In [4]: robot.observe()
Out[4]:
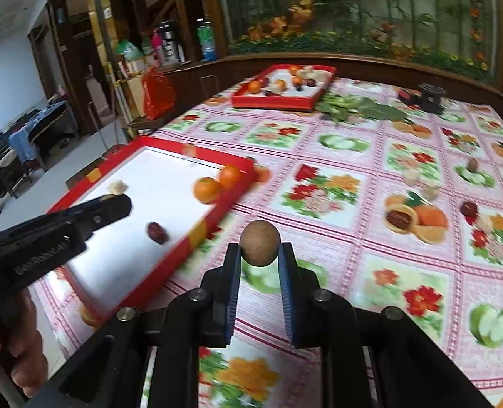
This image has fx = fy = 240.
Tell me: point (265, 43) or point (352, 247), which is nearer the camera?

point (352, 247)

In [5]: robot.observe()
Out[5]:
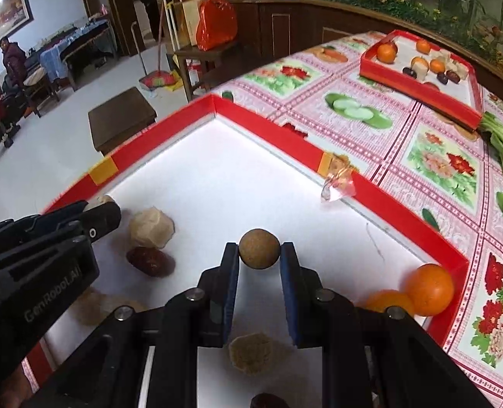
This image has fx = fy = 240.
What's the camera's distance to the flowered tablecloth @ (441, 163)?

about 17.5 cm

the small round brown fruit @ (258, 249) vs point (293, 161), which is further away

point (293, 161)

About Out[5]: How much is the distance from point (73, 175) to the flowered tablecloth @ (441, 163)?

about 176.2 cm

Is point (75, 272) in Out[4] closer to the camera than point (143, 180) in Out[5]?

no

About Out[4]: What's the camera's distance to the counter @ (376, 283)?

about 17.4 cm

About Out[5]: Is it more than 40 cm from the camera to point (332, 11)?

yes

